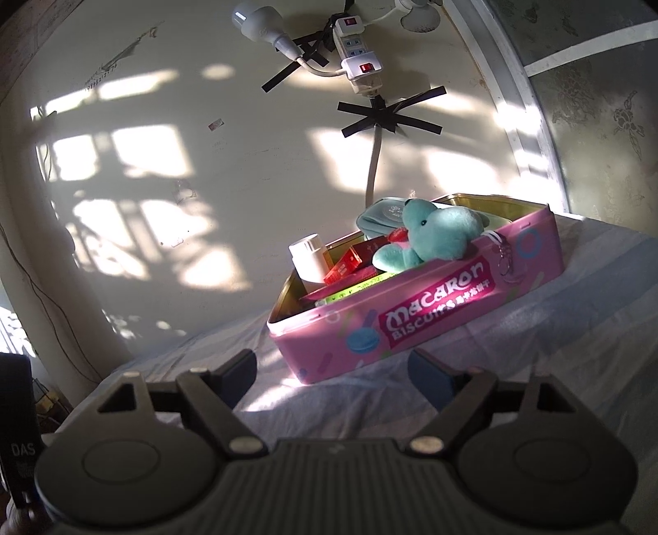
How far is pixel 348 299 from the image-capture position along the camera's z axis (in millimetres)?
251

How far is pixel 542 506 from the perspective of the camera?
3.2 cm

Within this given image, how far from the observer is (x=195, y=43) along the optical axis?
44.9 centimetres

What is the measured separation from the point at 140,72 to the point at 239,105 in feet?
0.95

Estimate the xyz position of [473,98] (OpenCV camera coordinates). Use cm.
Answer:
(28.1, -38.0, 50.0)

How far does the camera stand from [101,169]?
52.9cm

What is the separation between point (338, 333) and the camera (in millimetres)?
261

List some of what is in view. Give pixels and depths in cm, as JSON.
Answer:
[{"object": "pink biscuit tin", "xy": [415, 313], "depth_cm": 25.5}]

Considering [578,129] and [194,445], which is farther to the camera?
[578,129]

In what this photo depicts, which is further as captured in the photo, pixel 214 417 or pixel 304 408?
pixel 304 408

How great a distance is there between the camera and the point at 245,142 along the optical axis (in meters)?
0.53

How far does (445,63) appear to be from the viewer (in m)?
0.48

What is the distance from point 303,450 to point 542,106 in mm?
657

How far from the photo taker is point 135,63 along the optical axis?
448mm

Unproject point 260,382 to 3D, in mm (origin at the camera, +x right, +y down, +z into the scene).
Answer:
(-85, 110, 325)

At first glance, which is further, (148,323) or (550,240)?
(148,323)

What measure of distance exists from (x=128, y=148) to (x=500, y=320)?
74.8 centimetres

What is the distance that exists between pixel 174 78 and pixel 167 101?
0.173 feet
